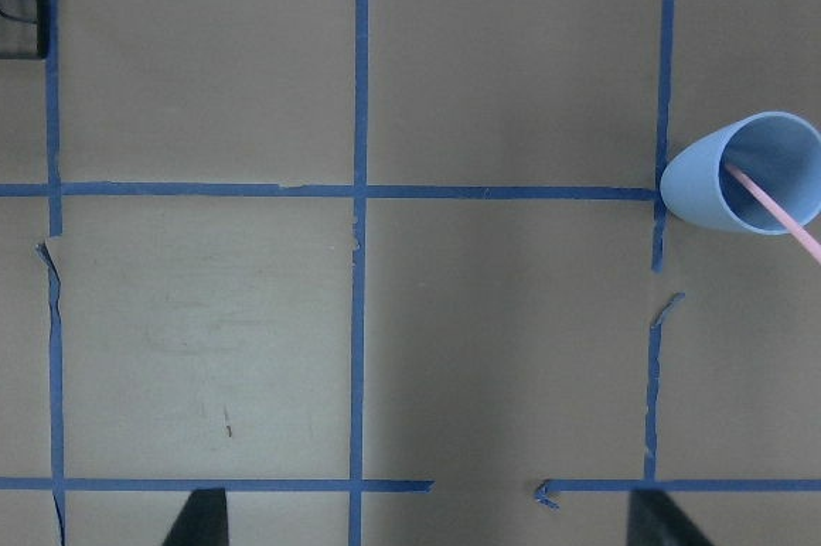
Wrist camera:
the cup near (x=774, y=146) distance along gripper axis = 300 millimetres
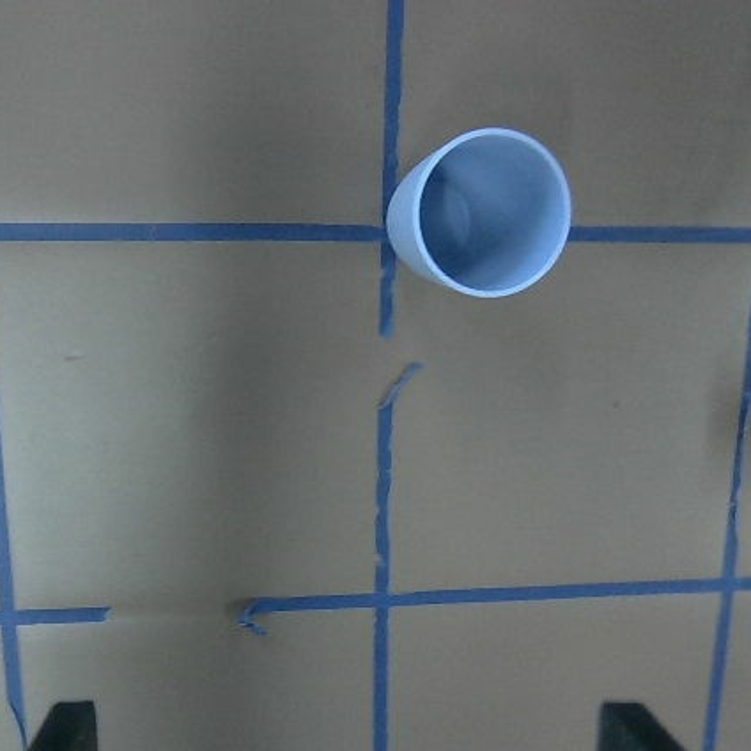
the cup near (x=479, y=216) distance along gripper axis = 342 millimetres
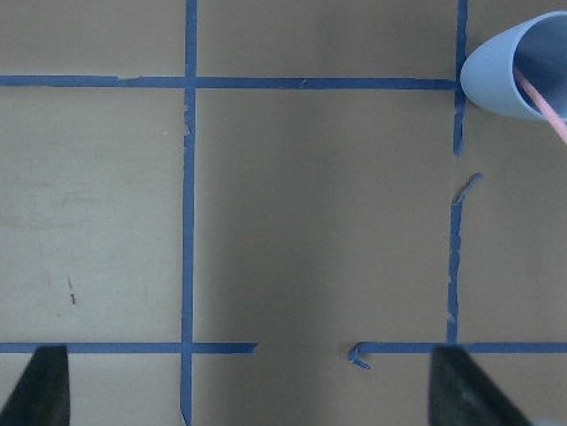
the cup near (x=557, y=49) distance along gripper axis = 314 millimetres
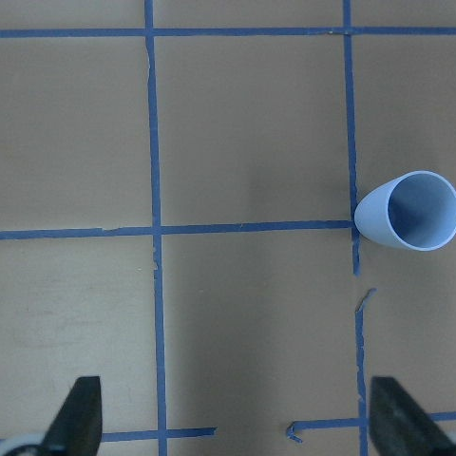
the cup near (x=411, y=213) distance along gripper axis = 348 millimetres
